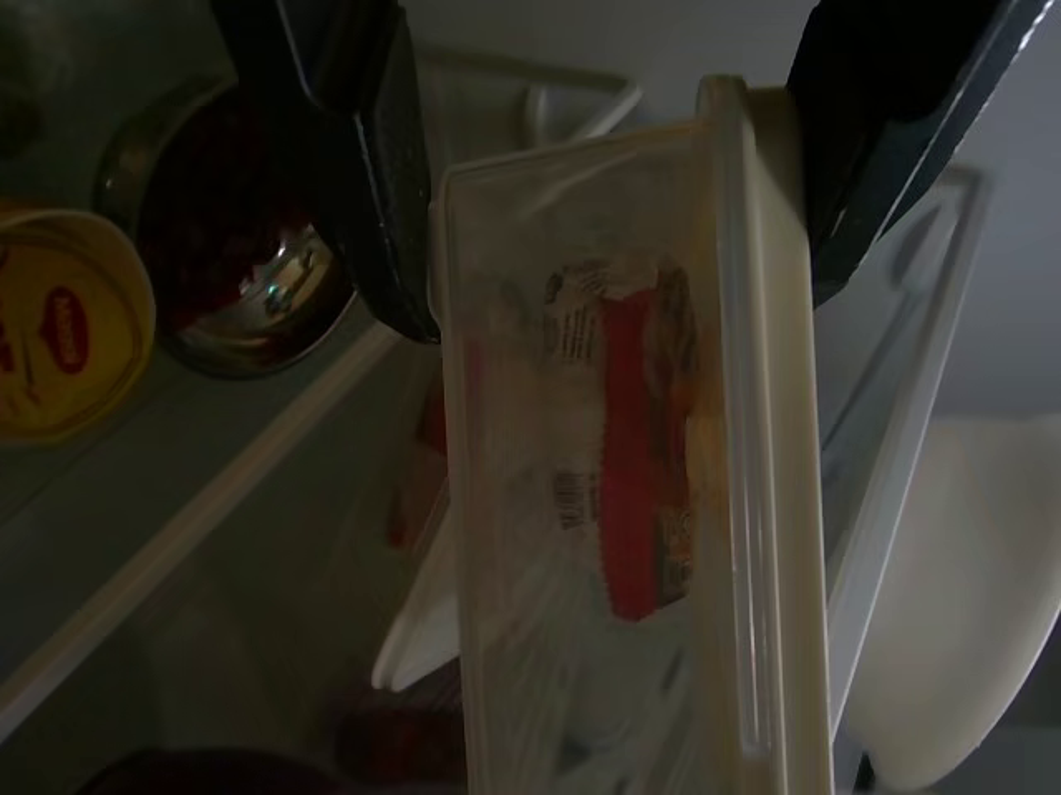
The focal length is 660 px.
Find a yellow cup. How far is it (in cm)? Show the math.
Position in the image: (75, 289)
Opposite edges: (77, 211), (77, 429)
Apparent size = 429 - 211 = 218 px
Real size ≈ 8.8 cm
Distance = focal length · real size / apparent size = 660 · 8.8 / 218 = 26.6 cm
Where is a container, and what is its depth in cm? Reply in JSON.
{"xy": [624, 277], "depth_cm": 10.4}
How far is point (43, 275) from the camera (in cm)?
26.9
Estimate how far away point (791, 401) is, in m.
0.079
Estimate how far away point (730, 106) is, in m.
0.076
